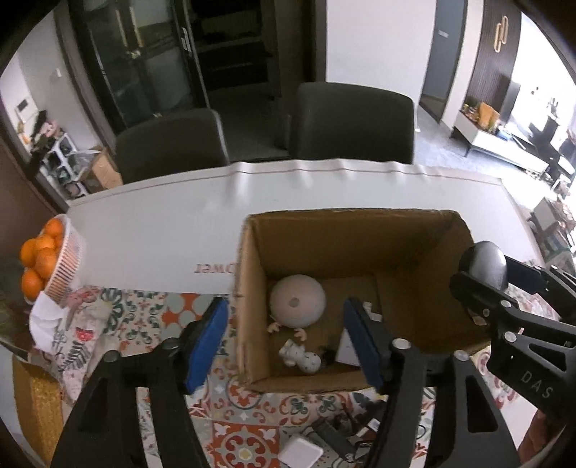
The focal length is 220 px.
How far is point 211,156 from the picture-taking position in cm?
49.2

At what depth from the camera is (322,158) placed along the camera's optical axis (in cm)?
61.5

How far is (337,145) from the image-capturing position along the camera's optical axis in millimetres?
586

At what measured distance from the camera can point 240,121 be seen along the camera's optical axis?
195.0 cm

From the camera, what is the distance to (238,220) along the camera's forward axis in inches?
15.45

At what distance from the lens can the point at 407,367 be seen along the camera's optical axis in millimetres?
59

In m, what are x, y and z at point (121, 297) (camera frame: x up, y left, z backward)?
(-0.098, 0.303, -0.320)

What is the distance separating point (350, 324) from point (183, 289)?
303 millimetres

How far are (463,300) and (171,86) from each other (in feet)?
5.26

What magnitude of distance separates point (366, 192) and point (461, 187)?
0.951 feet

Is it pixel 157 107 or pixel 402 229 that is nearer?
pixel 402 229

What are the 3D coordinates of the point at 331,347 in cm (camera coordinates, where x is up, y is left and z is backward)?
(-13.6, -6.1, -26.6)

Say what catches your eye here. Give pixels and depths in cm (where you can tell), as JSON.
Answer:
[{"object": "beige round-headed doll", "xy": [298, 301], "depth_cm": 26.3}, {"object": "open cardboard box", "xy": [248, 288]}, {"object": "white adapter", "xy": [301, 452]}]

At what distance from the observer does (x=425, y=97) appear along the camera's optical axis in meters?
2.36

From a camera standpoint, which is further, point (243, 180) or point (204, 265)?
point (243, 180)

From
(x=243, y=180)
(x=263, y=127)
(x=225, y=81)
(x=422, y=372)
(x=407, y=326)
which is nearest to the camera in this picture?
(x=422, y=372)

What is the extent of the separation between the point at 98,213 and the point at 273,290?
1.782ft

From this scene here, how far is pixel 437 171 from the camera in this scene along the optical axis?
44.5cm
